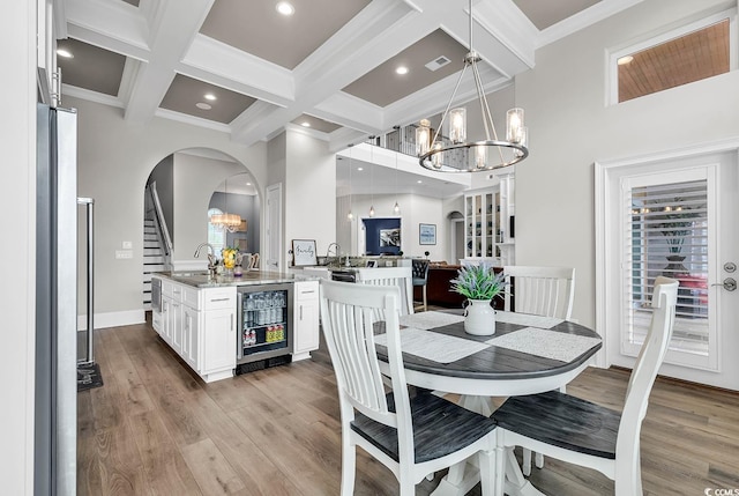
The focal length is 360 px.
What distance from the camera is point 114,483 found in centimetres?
184

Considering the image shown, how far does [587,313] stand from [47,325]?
4057 millimetres

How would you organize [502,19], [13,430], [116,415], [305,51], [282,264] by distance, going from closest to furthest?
[13,430], [116,415], [502,19], [305,51], [282,264]

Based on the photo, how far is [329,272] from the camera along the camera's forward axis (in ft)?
17.5

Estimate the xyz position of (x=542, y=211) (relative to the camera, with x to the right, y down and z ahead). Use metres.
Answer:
(1.89, -0.40, 3.93)

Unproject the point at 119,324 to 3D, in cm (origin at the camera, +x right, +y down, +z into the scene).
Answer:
(-374, 114, 538)

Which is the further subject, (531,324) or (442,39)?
(442,39)

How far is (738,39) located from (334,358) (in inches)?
154

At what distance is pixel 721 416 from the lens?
251cm

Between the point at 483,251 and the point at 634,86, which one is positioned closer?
the point at 634,86

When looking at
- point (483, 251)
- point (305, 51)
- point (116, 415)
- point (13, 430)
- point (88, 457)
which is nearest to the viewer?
point (13, 430)

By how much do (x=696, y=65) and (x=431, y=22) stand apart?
7.56 ft

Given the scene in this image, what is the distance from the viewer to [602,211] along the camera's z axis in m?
3.47

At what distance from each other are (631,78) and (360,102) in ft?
10.6

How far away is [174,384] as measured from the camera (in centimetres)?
316

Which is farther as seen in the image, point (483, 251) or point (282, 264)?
point (483, 251)

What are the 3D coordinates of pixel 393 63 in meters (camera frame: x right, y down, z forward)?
(0.28, -2.15, 4.18)

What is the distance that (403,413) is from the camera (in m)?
1.25

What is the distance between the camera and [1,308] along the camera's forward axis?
0.59 metres

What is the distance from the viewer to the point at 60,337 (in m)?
1.18

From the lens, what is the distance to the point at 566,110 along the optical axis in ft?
12.2

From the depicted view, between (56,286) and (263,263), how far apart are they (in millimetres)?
6077

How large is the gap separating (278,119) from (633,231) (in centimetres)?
452
